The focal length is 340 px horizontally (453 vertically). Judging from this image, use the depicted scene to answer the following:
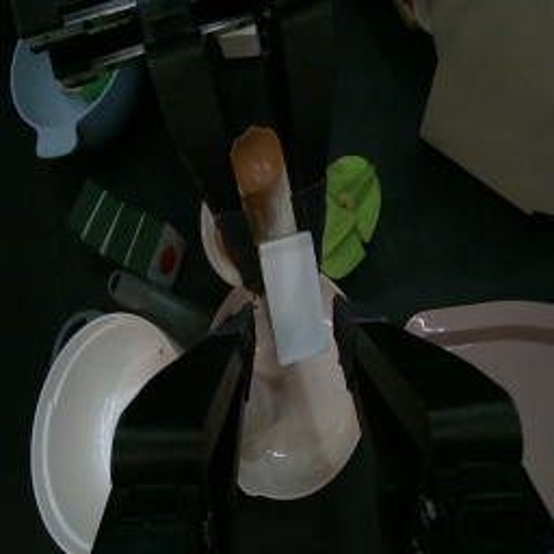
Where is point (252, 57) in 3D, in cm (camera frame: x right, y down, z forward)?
(-2.5, -15.3, 31.8)

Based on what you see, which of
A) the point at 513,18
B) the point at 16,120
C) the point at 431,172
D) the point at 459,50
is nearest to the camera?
the point at 513,18

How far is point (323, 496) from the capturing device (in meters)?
0.220

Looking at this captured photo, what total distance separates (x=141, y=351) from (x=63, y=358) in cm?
5.3

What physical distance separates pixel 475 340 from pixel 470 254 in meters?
0.047

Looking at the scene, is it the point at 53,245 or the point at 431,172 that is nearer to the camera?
the point at 431,172

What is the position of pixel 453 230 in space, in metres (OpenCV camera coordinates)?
(0.125, -0.024, 0.242)

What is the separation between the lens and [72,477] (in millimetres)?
243

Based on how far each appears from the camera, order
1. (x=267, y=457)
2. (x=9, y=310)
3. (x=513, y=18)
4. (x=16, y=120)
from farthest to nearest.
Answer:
(x=16, y=120), (x=9, y=310), (x=267, y=457), (x=513, y=18)

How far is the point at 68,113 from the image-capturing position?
0.338 metres

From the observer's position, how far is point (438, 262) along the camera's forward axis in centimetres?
23.9

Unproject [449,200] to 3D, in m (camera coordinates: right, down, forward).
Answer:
(0.125, -0.041, 0.248)

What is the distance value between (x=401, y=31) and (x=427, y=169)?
103 mm

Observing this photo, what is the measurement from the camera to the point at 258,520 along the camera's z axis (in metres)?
0.224

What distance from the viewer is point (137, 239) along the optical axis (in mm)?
259

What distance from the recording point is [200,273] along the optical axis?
0.277 m

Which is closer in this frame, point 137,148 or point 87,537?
point 87,537

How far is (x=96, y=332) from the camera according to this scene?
23.8 cm

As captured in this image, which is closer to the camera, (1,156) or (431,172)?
(431,172)

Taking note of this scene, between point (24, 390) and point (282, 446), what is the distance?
22.5cm

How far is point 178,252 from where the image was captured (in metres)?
0.277

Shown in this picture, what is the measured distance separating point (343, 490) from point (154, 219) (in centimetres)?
19.7

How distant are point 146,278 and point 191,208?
63 mm
